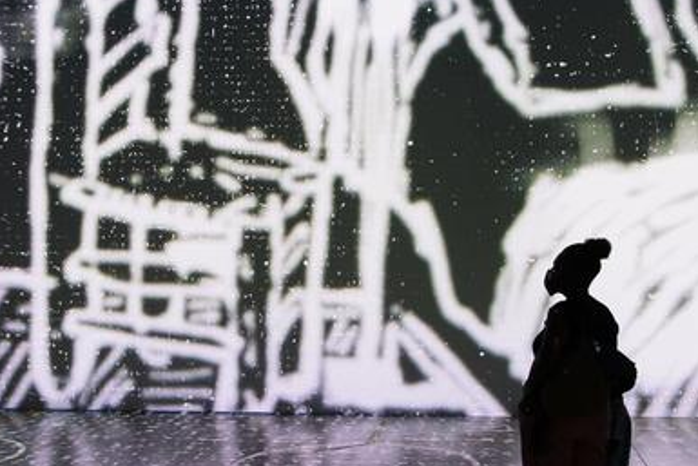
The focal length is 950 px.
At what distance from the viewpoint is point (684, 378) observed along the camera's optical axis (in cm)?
622

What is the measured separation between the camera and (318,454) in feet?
16.8

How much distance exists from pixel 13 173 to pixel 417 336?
10.2 feet

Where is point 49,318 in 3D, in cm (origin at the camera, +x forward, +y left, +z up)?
(686, 211, -61)

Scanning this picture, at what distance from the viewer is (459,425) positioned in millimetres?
6040

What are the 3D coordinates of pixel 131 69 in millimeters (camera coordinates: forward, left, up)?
(6904, 1523, 1141)

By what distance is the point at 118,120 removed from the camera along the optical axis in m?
6.88

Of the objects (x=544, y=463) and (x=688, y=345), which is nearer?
(x=544, y=463)

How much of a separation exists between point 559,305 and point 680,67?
4330 millimetres

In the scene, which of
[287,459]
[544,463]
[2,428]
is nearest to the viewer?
[544,463]

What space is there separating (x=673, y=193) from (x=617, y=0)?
53.5 inches

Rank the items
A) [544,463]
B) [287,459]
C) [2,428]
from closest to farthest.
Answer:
[544,463] < [287,459] < [2,428]

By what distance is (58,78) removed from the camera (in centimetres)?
699

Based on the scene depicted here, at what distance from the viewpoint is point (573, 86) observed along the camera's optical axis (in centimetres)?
645

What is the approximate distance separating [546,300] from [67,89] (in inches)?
145

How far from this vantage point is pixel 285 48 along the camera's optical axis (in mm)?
6744

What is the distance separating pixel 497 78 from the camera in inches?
257

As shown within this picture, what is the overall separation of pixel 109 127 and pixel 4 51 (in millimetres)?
956

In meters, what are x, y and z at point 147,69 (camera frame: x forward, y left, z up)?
(6.88, 1.40, 1.14)

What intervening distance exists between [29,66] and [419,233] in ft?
9.96

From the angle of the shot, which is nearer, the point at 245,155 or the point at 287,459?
the point at 287,459

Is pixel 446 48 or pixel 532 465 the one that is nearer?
pixel 532 465

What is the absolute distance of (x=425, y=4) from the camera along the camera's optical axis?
21.7ft
